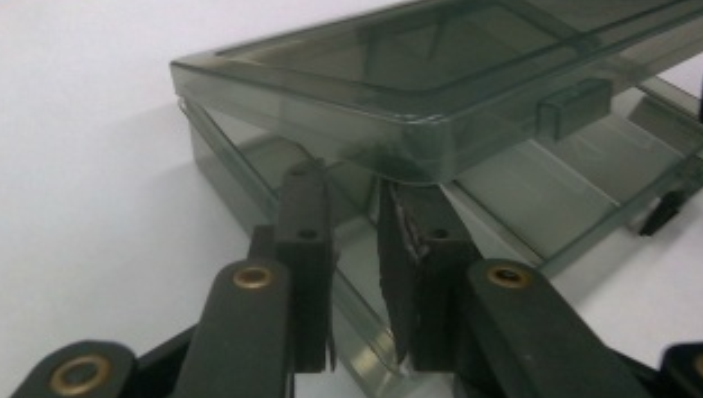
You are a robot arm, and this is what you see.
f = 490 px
Query: Tell which is farther away: the spot at (158, 329) or the spot at (207, 149).
Result: spot at (207, 149)
Query: From the camera, how far is the spot at (59, 315)? Give it in centimeters. Just the number.
Result: 15.3
Query: Which one is more in the foreground, the spot at (569, 385) or the spot at (441, 145)?
Result: spot at (569, 385)
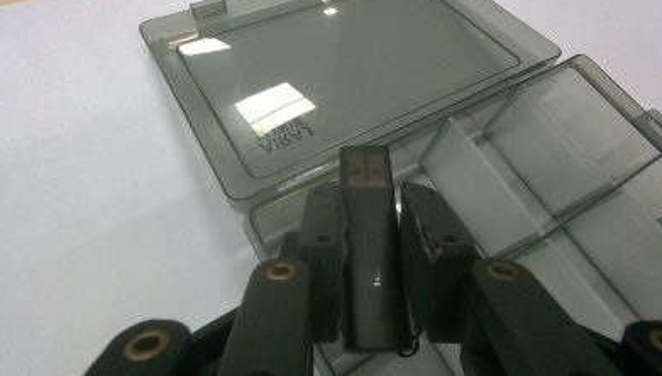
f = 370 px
Query: Tell which is farther away: the spot at (285, 80) or the spot at (121, 205).
Result: spot at (285, 80)
Query: From the camera, how far is the spot at (127, 109)? Give it in centimeters. Just the number.
Result: 19.3
Query: Which one is more in the foreground, the spot at (217, 337) or the spot at (55, 105)?
Result: spot at (217, 337)
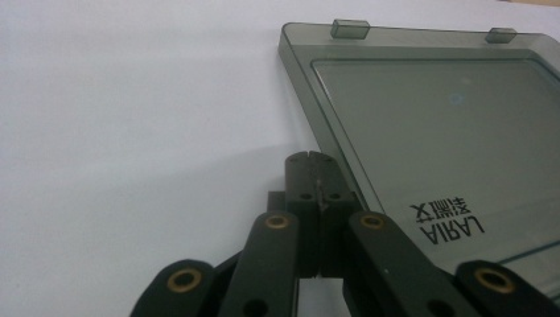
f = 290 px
Query: Tell which is farther away: the spot at (231, 83) or the spot at (453, 123).
Result: spot at (453, 123)
Query: From the camera, how far is the spot at (250, 296)? Give it in centimeters. Just the number.
Result: 5.0
Query: Which one is more in the foreground, the spot at (498, 102) or the spot at (91, 200)?
Result: spot at (91, 200)
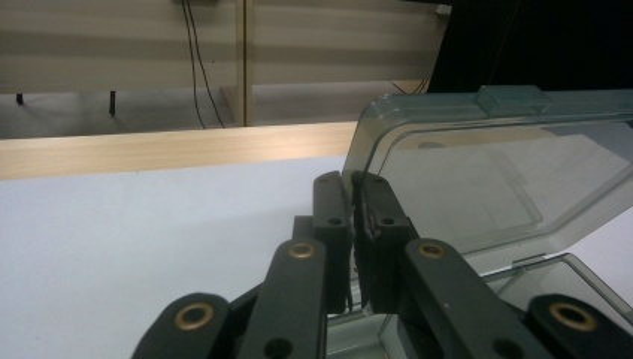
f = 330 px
Query: Tell which is farther away: the spot at (372, 59) or the spot at (587, 287).
Result: spot at (372, 59)
Query: From the camera, how far is the spot at (376, 231)? Give it in centimeters. Just the number.
Result: 7.8
Query: Which one is more in the foreground, the spot at (0, 232) or the spot at (235, 20)?
Result: spot at (0, 232)
